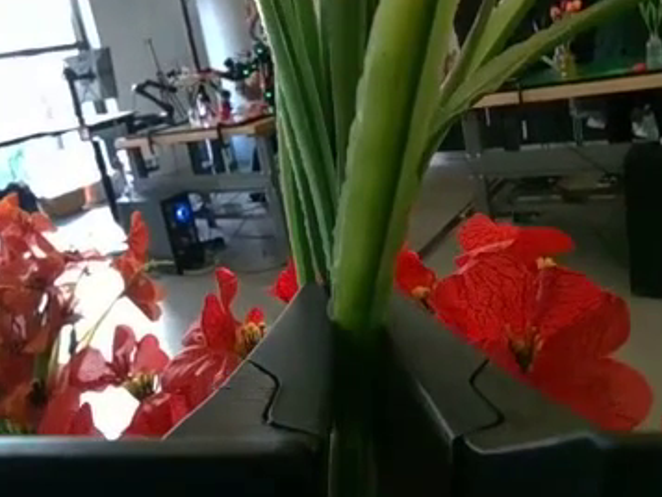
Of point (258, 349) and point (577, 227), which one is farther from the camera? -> point (577, 227)
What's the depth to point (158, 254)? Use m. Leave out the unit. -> 3.64
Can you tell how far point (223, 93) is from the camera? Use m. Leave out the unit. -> 3.59
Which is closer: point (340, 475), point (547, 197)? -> point (340, 475)
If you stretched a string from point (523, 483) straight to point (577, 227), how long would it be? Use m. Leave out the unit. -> 3.31
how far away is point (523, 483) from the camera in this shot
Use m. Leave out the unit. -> 0.05
